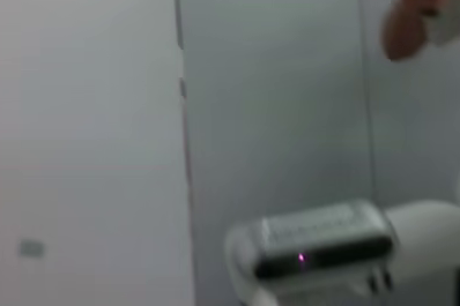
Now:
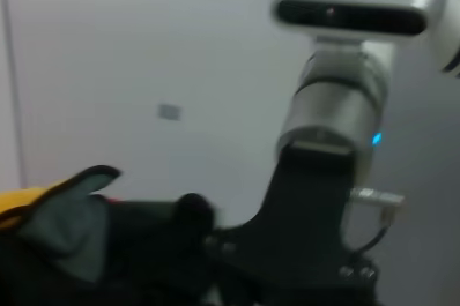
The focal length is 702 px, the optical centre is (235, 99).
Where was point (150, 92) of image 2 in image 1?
[10, 228]
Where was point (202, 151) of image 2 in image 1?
[68, 292]
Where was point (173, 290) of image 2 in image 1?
out of view
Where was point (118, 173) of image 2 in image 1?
out of view
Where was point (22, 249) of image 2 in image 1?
out of view
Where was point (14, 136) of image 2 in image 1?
out of view
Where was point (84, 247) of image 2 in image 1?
out of view
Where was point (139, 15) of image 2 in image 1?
out of view
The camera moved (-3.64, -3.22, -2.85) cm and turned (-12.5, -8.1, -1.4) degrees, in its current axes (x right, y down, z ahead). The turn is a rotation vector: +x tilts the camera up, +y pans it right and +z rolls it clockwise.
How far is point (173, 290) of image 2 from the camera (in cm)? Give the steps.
Same point in image 1: out of view, so can't triangulate
Estimated depth ≈ 52.8 cm
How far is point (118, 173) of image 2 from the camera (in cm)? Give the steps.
Same point in image 1: out of view, so can't triangulate
Estimated depth ≈ 74.1 cm
